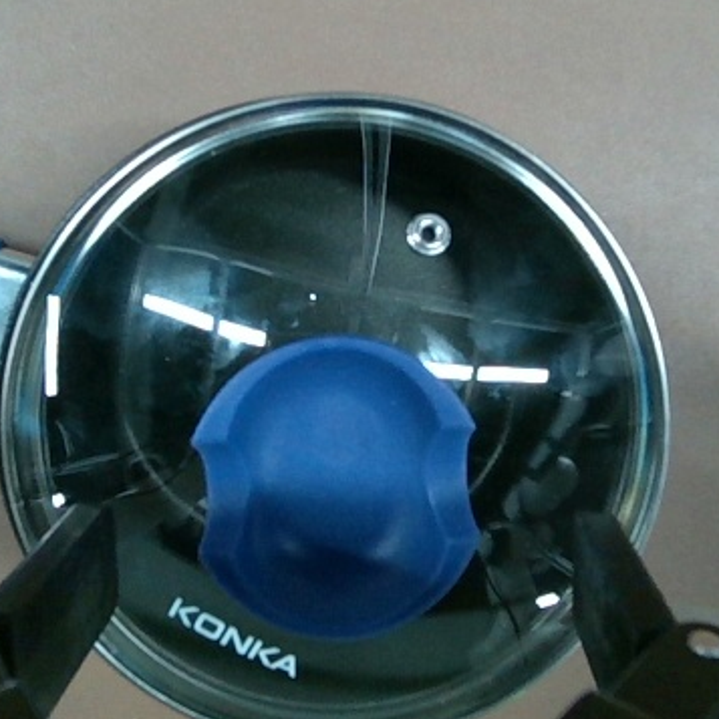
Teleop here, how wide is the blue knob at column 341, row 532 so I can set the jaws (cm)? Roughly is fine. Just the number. 5
